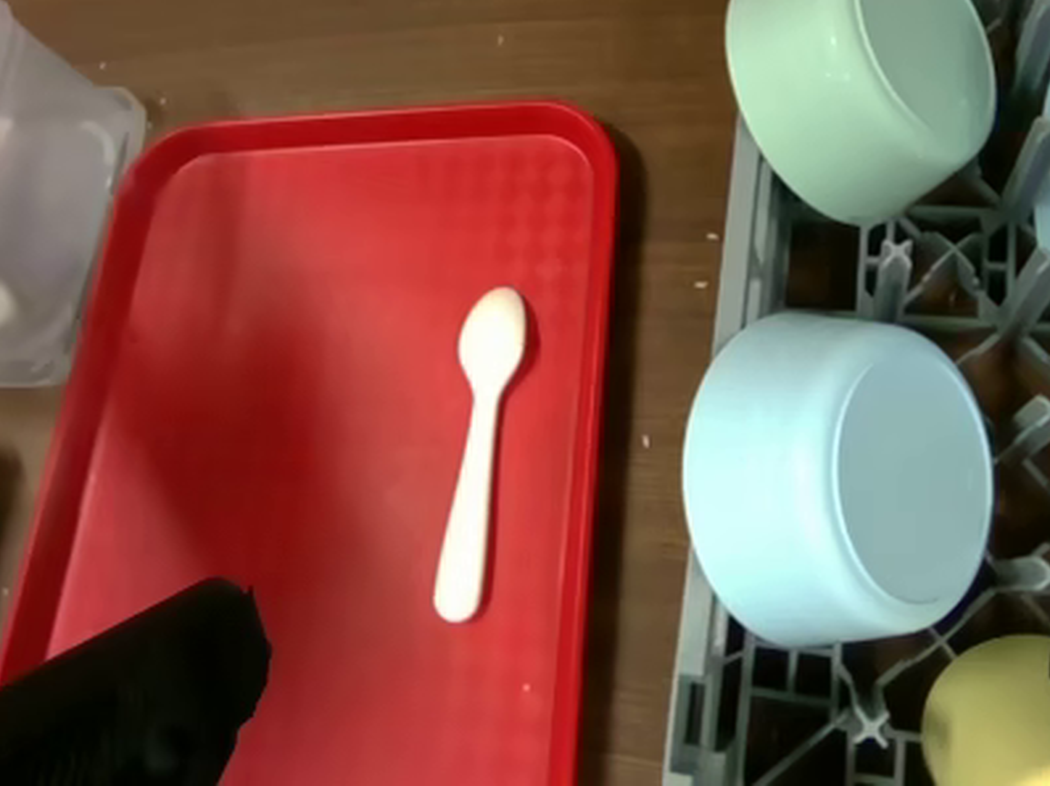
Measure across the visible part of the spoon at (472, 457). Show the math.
Actual span ≈ 15.5 cm
Opposite edges: (445, 617), (501, 287)
Apparent span = sqrt((501 - 445)^2 + (617 - 287)^2) = 335 px
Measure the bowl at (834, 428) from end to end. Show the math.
Actual span ≈ 10.0 cm
Opposite edges: (837, 320), (837, 642)
Apparent span = 642 - 320 = 322 px
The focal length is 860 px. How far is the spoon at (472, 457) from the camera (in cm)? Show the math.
Depth = focal length * actual span / apparent span = 860 * 15.5 / 335 = 39.8 cm
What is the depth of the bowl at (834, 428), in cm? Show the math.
Depth = focal length * actual span / apparent span = 860 * 10.0 / 322 = 26.7 cm
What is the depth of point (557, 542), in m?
0.39
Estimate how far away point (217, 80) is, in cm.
52.2
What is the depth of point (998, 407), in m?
0.36
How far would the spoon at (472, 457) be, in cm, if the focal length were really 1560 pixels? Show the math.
Depth = focal length * actual span / apparent span = 1560 * 15.5 / 335 = 72.2 cm
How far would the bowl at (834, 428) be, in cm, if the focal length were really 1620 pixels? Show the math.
Depth = focal length * actual span / apparent span = 1620 * 10.0 / 322 = 50.3 cm
